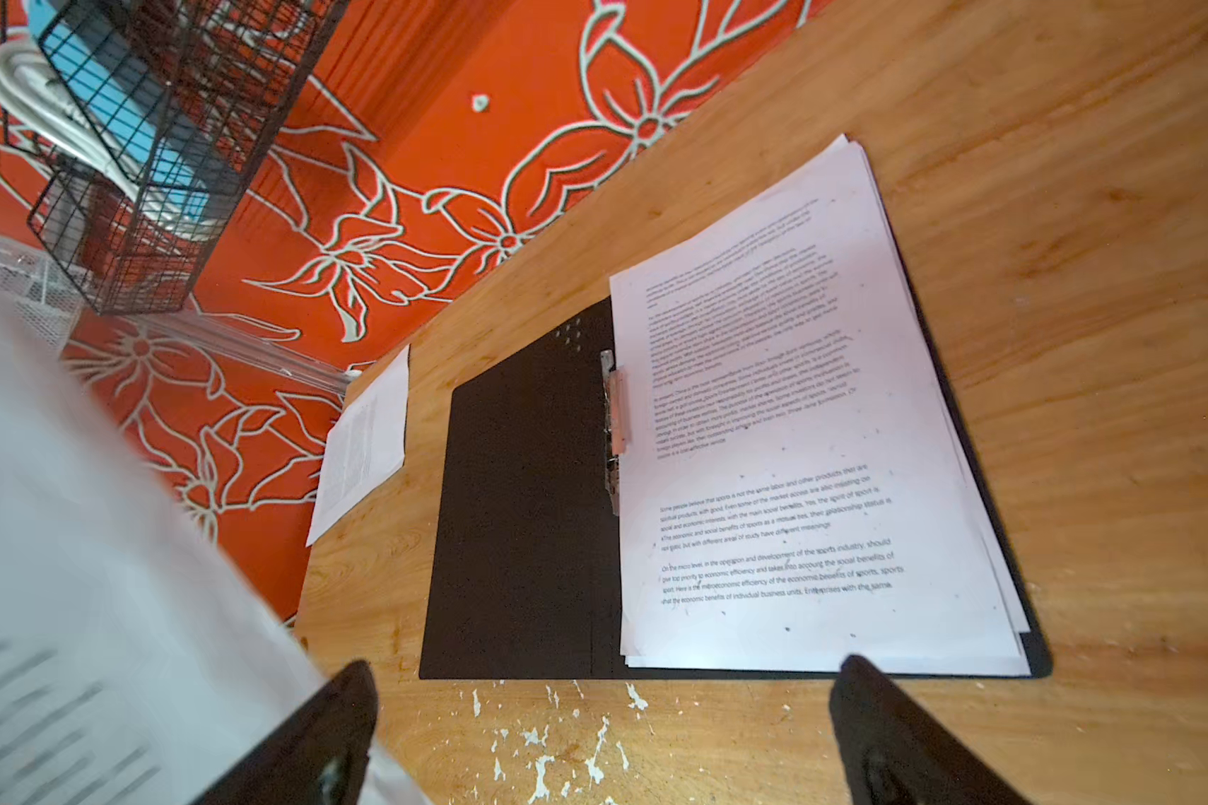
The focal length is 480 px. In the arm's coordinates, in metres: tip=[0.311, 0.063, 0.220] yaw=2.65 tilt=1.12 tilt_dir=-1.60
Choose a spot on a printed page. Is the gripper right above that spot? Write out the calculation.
Printed page: pixel (804, 545)
Spot straight below the gripper: (883, 670)
Offset right in the image ≈ -0.026 m
Offset up in the image ≈ 0.060 m
Image right, in the arm's axes = (cos(yaw), sin(yaw)) = (cos(2.65), sin(2.65)) = (-0.882, 0.472)
Image up, in the arm's axes = (-sin(yaw), cos(yaw)) = (-0.472, -0.882)
Move = offset right × image right + offset up × image up = -0.026 × (-0.882, 0.472) + 0.060 × (-0.472, -0.882) = (-0.005, -0.065) m
Target = tip + move = (0.311, 0.063) + (-0.005, -0.065) = (0.306, -0.002) m
Distance to move = √((-0.005)² + (-0.065)²) = 0.065 m
Lined up (within 0.02 m)? 0.065 ≥ 0.02, so no
